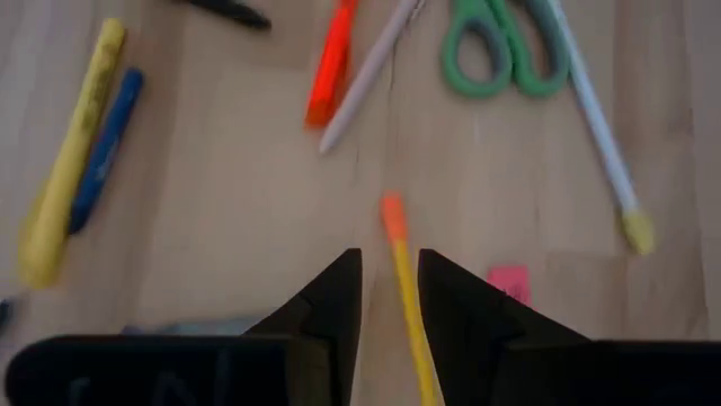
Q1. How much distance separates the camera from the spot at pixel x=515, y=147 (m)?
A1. roughly 0.205m

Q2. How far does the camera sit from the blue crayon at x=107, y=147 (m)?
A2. roughly 0.180m

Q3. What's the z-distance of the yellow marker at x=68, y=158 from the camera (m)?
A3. roughly 0.173m

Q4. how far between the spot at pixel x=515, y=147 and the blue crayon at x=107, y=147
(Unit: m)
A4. roughly 0.215m

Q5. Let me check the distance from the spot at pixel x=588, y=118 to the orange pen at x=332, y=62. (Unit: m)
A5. roughly 0.151m

